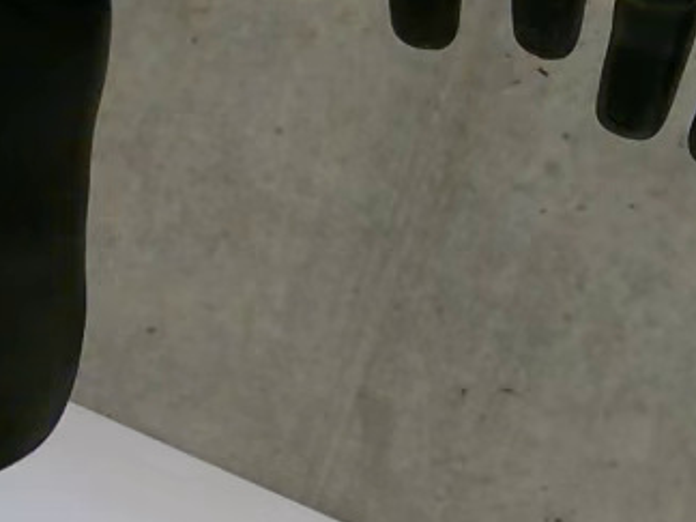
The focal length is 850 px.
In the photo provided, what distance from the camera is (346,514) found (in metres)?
0.754

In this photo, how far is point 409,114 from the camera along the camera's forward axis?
2.439 feet

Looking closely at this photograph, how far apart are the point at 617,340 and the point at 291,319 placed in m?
0.289

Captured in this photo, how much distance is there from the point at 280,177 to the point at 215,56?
5.11 inches

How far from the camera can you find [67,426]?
2.588ft

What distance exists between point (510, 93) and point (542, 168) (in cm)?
6.8

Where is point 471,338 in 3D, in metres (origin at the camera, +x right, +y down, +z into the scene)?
(0.106, 0.067, 0.719)

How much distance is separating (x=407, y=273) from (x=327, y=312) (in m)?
0.082

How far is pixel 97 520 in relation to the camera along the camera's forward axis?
2.014 feet

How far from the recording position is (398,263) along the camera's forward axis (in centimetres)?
74.3

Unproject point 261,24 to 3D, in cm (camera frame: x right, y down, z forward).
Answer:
(-7.8, -21.2, 79.5)

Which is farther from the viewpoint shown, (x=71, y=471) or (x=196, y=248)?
(x=196, y=248)

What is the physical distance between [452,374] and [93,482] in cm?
31.1

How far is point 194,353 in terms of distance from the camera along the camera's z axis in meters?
0.814

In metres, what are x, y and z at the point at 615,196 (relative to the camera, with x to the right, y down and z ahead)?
(0.215, -0.051, 0.680)

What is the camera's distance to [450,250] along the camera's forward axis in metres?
0.728

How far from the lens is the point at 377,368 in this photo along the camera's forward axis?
2.455ft

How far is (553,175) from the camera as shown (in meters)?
0.699

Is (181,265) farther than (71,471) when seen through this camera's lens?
Yes

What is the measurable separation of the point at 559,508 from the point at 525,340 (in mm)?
144

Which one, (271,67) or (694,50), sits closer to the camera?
(694,50)
